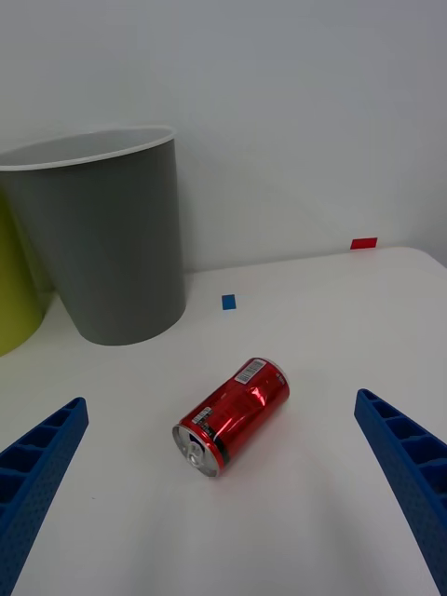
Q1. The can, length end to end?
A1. 11.3 centimetres

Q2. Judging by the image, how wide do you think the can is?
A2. 4.8 centimetres

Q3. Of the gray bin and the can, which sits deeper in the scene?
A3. the gray bin

